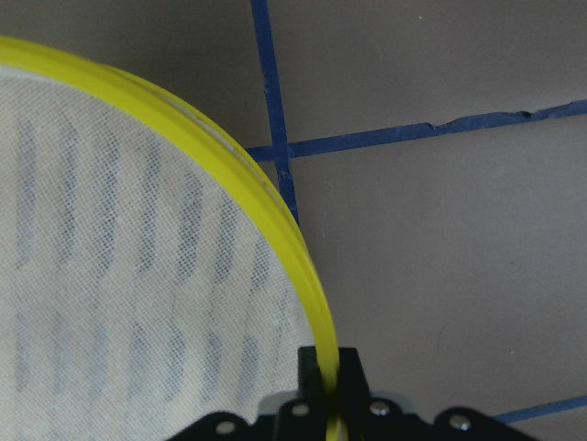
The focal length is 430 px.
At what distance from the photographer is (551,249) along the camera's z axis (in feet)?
1.022

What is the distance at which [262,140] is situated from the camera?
27.4 centimetres

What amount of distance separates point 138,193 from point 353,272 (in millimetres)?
182

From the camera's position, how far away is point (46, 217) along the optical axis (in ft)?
0.495

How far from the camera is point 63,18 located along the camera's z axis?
0.248 m

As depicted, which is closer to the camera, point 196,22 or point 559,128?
point 196,22

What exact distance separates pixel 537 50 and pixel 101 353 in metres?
0.310

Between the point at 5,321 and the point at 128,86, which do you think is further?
the point at 5,321

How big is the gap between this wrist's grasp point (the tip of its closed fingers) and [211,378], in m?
0.045

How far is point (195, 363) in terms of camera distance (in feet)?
0.542

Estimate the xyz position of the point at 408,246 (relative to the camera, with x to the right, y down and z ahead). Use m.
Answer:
(0.079, 0.018, 0.299)

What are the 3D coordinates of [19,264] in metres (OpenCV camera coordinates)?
(-0.100, 0.016, 0.154)

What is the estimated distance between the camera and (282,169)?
279 mm

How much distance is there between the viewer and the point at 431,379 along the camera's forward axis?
32.2cm

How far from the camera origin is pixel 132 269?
159mm

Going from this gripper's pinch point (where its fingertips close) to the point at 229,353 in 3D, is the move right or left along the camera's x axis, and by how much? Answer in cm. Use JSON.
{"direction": "left", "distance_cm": 3.7}

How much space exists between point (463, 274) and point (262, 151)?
168mm

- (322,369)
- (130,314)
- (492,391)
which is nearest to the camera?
(322,369)

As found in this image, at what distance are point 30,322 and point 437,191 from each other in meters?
0.245

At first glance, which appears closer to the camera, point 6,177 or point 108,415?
point 6,177

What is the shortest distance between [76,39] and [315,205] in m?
0.176

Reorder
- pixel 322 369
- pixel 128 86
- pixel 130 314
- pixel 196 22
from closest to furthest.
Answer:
pixel 128 86 → pixel 322 369 → pixel 130 314 → pixel 196 22

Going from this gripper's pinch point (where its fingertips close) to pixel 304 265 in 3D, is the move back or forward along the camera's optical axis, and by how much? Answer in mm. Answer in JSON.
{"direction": "back", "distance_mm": 29}

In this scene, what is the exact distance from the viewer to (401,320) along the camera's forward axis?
1.016 feet

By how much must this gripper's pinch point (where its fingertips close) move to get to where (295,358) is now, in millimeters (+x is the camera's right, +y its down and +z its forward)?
(-12, -5, 1)

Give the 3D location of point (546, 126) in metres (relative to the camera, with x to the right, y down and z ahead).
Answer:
(0.172, -0.065, 0.292)

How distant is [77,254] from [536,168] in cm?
29.0
